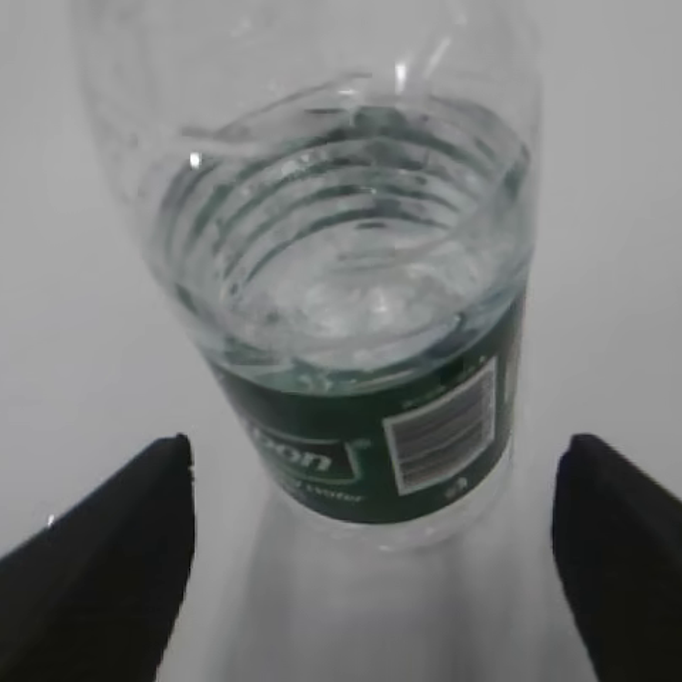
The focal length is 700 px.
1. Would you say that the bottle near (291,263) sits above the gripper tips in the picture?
yes
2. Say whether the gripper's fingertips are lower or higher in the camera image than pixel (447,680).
higher
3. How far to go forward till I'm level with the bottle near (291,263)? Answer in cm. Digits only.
10.9
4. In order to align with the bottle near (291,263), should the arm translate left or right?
left
